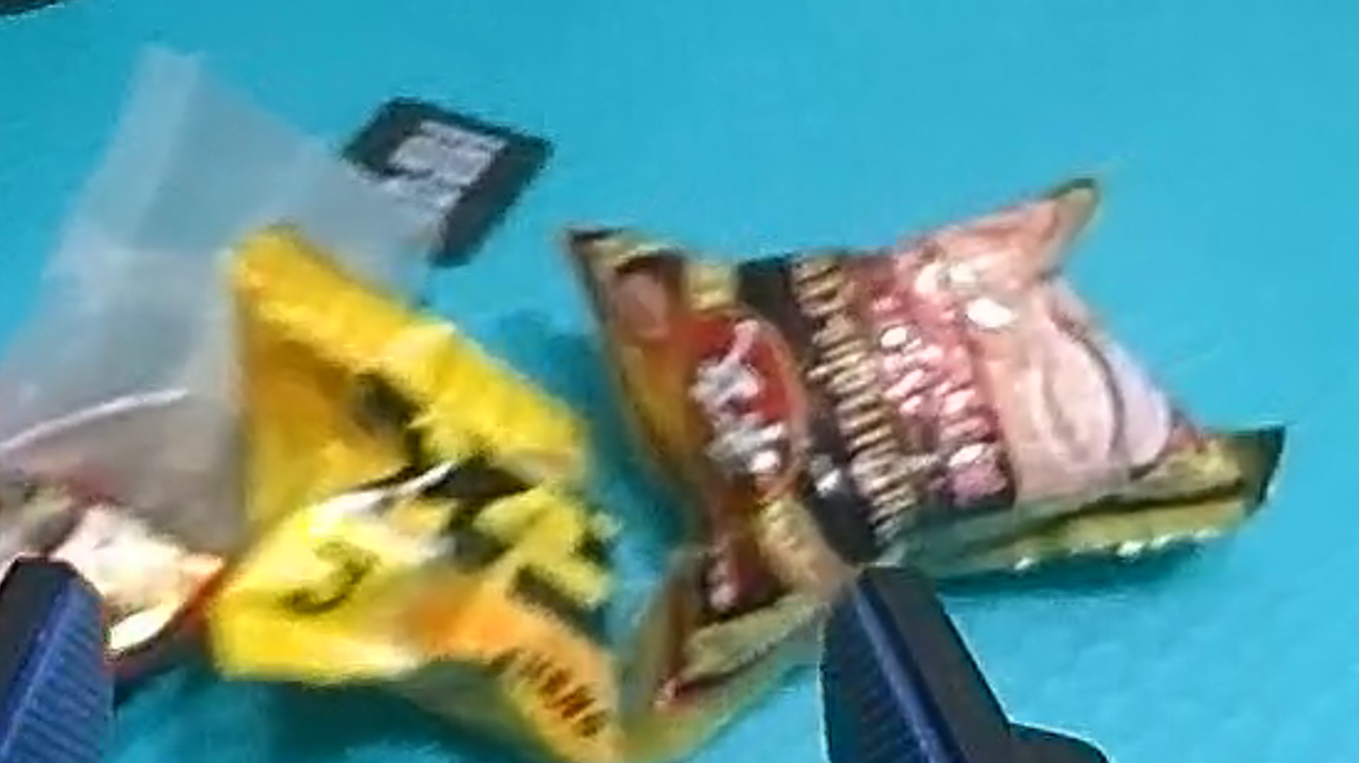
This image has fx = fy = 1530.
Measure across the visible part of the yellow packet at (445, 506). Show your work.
True size ≈ 4.8 cm
Opposite edges: (246, 493), (605, 518)
Size in pixels = sqrt((605 - 246)^2 + (518 - 493)^2) = 360 px
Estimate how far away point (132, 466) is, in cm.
21.4
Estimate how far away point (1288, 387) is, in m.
0.230
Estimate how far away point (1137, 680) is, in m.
0.199
